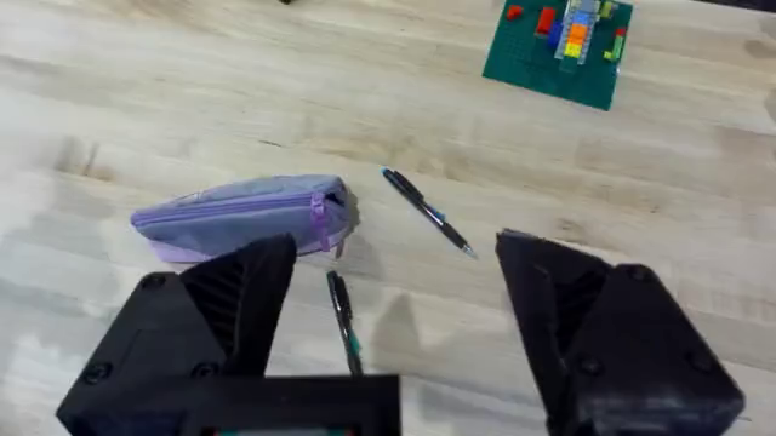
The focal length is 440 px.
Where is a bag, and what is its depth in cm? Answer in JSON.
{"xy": [243, 217], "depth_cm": 42.3}
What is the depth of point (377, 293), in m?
0.490
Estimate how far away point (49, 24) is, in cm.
60.3
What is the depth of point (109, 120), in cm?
56.0
